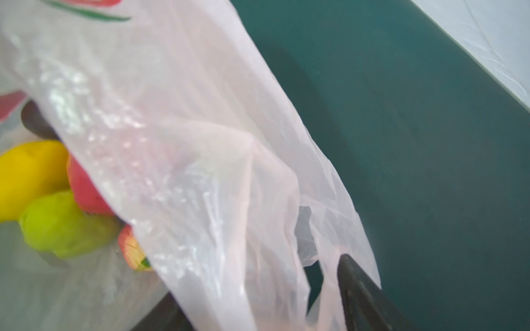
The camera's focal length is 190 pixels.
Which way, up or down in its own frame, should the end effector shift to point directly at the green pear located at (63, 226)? down
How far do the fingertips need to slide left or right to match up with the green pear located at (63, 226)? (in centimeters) 17.3 cm to the left
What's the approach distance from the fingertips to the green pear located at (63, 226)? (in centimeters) 5.8 cm
